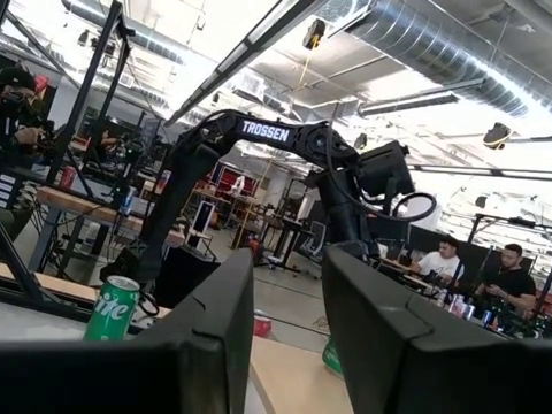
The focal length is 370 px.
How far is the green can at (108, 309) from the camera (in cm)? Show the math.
Real span: about 6.1 cm
Edge pixels: (96, 305), (131, 318)
Span in the image = sqrt((131 - 96)^2 + (318 - 305)^2) = 37 px
Depth = focal length * real span / span in the image = 370 * 6.1 / 37 = 61.0 cm
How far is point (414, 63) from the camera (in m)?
3.025
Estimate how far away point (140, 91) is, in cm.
514.1
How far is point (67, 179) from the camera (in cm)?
220.2
